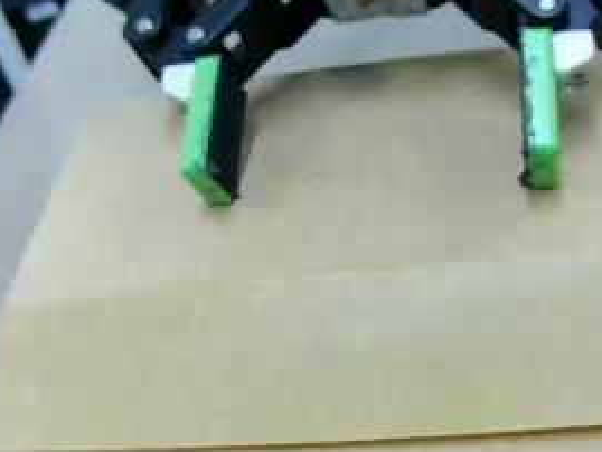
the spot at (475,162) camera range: 21.6 cm
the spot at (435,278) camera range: 18.5 cm
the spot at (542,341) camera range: 16.5 cm
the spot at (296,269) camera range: 19.7 cm
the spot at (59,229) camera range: 23.1 cm
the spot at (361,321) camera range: 18.1 cm
